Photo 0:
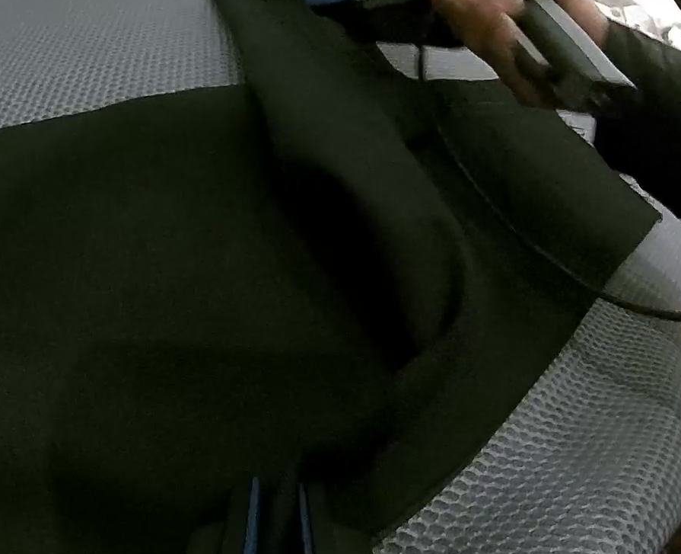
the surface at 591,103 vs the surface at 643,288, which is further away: The surface at 643,288
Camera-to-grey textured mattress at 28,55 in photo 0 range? Approx. 21.2 centimetres
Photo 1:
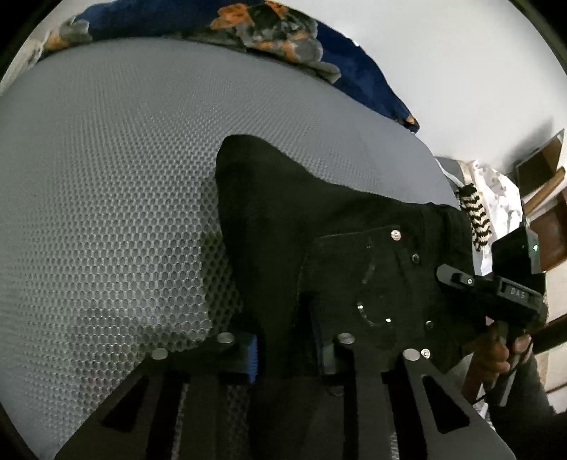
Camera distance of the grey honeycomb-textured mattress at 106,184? Approx. 11.7 centimetres
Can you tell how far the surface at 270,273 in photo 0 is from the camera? Approx. 16.0 centimetres
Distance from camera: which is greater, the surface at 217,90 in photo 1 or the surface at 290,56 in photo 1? The surface at 290,56 in photo 1
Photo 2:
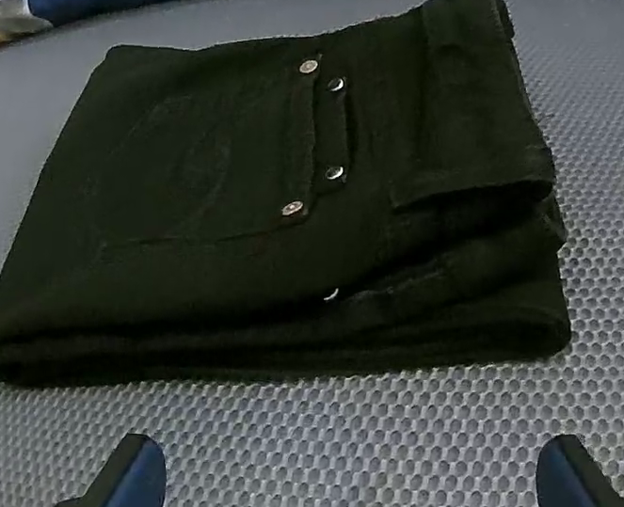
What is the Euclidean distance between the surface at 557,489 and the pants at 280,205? Approx. 16.2 centimetres
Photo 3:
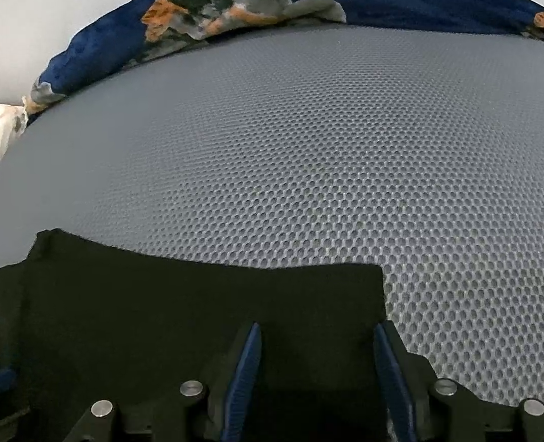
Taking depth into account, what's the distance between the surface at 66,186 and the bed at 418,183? Approx. 33.1 centimetres
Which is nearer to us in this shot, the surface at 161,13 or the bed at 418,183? The bed at 418,183
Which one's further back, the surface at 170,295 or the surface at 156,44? The surface at 156,44
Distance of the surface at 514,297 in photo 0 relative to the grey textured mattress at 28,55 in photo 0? Approx. 29.6 centimetres
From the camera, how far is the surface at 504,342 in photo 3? Approx. 10.9 centimetres
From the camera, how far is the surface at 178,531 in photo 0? Approx. 10.2 centimetres
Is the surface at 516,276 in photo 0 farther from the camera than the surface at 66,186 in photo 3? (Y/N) N
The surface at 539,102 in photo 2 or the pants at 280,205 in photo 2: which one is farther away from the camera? The surface at 539,102 in photo 2
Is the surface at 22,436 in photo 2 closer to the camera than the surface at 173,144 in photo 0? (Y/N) N
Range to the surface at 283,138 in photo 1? Approx. 22.6 centimetres
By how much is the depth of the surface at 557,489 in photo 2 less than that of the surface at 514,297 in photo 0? 11.4 centimetres
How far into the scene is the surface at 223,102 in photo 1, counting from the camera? Approx. 20.7 centimetres
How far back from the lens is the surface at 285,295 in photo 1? Approx. 12.8 centimetres
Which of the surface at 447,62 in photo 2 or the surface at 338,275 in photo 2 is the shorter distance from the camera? The surface at 338,275 in photo 2
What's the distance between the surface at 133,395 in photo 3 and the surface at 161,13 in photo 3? Approx. 46.2 centimetres
